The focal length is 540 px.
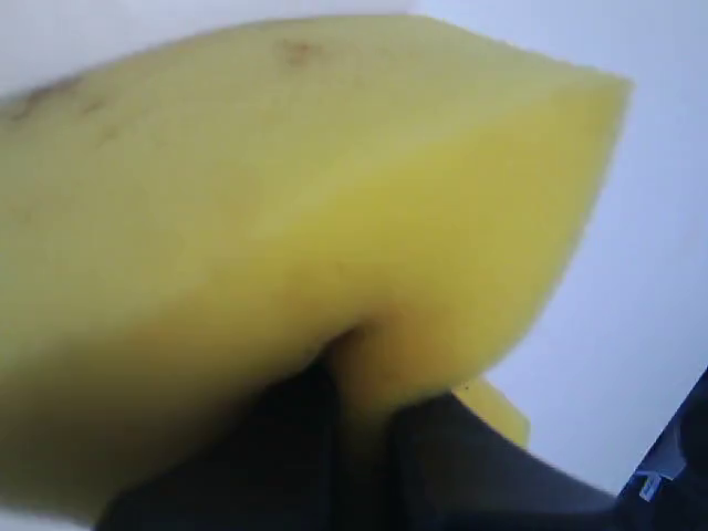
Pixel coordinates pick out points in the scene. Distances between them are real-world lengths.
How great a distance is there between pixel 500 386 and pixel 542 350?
1.02 inches

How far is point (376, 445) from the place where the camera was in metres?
0.081

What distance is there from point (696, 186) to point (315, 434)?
0.788ft

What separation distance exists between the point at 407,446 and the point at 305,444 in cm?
1.3

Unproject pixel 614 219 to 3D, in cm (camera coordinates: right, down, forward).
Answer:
(10.9, -1.0, 22.8)

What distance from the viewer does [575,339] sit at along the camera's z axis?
0.870ft

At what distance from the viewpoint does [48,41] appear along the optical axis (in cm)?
9.2

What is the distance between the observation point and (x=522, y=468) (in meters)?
0.065

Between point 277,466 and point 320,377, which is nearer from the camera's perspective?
point 277,466

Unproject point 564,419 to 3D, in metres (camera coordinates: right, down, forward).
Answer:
(0.118, 0.099, 0.306)

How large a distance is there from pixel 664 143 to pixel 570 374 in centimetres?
12.5

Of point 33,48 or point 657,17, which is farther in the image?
point 657,17

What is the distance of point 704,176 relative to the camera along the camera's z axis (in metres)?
0.245

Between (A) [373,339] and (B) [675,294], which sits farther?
(B) [675,294]

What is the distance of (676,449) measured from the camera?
433 millimetres

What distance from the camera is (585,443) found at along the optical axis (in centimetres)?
33.8

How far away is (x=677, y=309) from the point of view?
1.000ft
